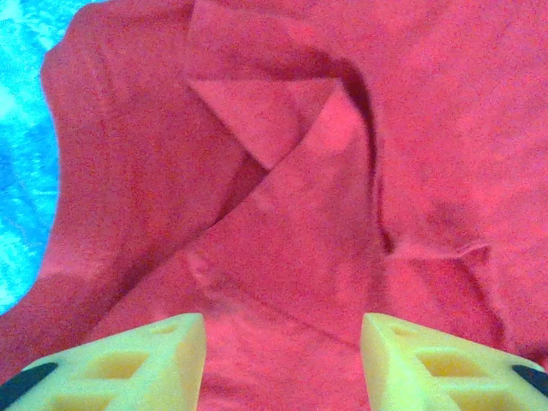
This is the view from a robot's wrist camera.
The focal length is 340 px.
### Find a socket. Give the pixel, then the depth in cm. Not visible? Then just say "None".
None

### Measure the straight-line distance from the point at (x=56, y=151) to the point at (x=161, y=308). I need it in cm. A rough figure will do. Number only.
9

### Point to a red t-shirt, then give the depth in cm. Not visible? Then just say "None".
(x=360, y=171), 18 centimeters

